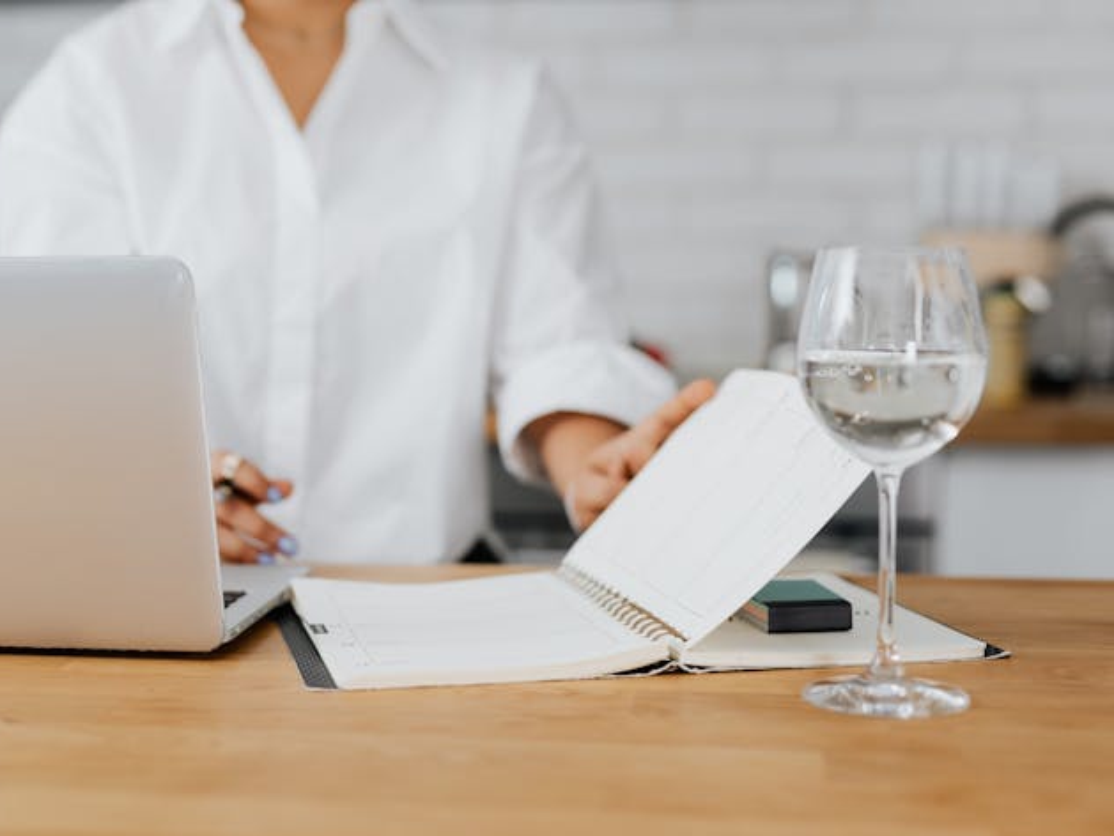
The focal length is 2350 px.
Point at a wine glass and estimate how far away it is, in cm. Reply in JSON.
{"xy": [889, 413], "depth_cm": 97.9}
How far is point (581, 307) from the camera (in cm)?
172.3
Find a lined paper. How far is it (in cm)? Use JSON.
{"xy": [721, 505], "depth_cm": 114.9}
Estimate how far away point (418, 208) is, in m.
1.705
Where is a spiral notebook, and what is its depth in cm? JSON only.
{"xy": [638, 572], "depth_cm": 117.2}
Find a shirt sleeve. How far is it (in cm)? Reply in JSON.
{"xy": [560, 298], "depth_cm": 172.4}
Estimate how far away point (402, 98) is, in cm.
173.6
